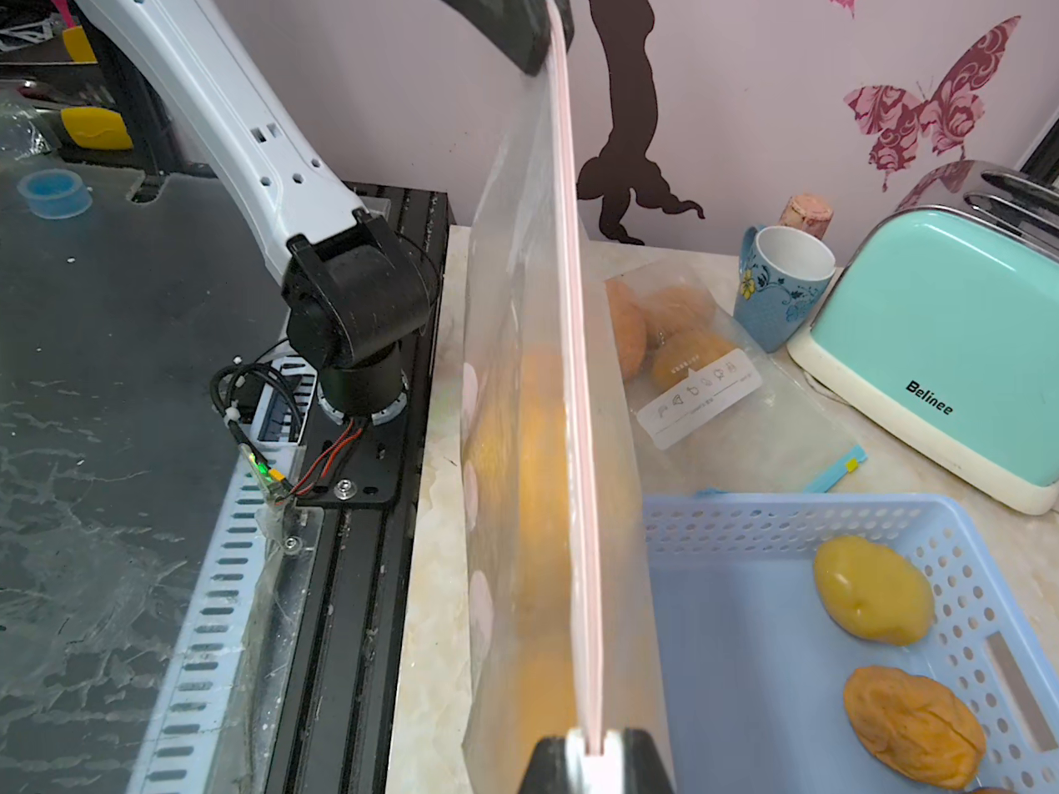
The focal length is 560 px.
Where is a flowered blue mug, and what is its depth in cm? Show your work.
Location: (785, 262)
Endpoints: (740, 256), (810, 309)
Apparent span = √((810 − 740)² + (309 − 256)²) = 88 px
Real span ≈ 8.2 cm
Depth = focal length × real span ÷ apparent span = 560 × 8.2 ÷ 88 = 52.2 cm
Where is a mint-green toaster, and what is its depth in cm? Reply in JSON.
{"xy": [986, 331], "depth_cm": 46.2}
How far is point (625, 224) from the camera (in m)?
0.733
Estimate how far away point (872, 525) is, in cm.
43.0
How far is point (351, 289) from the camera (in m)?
0.355
